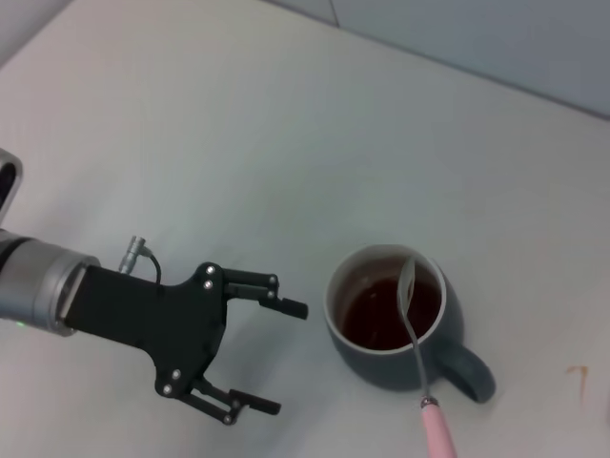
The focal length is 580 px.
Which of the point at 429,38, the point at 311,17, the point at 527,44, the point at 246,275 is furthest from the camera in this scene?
the point at 311,17

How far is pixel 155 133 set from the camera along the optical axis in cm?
62.6

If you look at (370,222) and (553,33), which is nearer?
(553,33)

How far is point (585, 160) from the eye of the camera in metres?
0.465

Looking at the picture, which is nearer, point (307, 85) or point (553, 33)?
point (553, 33)

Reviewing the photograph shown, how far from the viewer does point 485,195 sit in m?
0.477

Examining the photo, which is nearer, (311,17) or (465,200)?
(465,200)

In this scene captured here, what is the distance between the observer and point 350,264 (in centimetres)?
40.8

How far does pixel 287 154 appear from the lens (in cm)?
55.9

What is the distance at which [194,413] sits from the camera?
46.0cm

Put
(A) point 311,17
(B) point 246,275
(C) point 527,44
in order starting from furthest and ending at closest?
(A) point 311,17
(C) point 527,44
(B) point 246,275

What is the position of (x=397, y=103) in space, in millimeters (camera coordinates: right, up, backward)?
(82, 121, -550)

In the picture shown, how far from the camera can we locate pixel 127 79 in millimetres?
682

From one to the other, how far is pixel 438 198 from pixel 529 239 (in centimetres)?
8.0

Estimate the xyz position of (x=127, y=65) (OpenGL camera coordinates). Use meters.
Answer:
(-0.220, 0.197, -0.695)

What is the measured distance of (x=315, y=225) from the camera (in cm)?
51.1

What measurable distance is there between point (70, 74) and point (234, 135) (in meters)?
0.269

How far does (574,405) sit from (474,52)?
299 millimetres

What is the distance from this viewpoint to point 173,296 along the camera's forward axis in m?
0.379

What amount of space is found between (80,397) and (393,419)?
26.8cm

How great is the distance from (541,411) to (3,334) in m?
0.476

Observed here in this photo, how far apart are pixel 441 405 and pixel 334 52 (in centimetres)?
37.4

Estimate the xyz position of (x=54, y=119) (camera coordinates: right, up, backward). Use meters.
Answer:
(-0.301, 0.130, -0.684)
